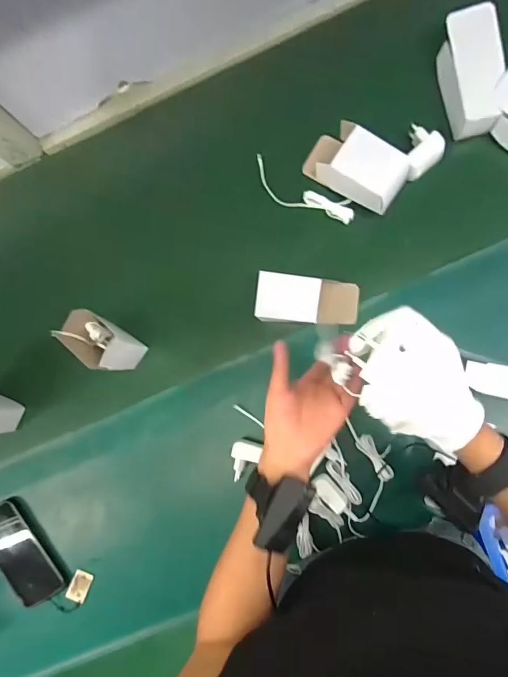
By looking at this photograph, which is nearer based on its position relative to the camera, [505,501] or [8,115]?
[505,501]

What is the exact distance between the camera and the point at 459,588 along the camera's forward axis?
0.26 m

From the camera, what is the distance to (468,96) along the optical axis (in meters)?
0.61

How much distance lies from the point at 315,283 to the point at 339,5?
426 millimetres

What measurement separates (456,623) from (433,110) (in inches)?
31.57

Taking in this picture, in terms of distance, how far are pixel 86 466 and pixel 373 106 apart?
77.3 cm

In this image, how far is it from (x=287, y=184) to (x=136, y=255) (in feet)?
1.01

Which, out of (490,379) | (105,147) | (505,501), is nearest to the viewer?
(505,501)

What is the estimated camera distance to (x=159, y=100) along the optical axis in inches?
29.65

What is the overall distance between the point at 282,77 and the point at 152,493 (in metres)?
0.72

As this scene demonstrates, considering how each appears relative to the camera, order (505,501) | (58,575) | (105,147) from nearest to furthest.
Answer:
(505,501) < (58,575) < (105,147)

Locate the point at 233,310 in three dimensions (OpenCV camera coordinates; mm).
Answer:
(-29, -37, 829)

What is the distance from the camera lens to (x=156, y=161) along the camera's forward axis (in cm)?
77.5

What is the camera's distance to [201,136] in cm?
78.6

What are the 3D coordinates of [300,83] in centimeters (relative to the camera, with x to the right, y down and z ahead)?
(9.1, -40.6, 78.9)

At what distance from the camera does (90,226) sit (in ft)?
2.40

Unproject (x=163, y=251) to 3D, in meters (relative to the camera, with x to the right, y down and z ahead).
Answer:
(-0.148, -0.133, 0.798)

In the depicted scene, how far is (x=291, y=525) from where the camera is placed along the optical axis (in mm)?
336

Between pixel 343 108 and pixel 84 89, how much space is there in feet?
1.36

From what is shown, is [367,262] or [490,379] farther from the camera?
[367,262]

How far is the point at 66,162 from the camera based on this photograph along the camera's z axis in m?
0.71

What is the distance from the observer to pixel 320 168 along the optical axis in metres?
0.65

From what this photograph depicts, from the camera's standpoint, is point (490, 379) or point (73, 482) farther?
point (73, 482)
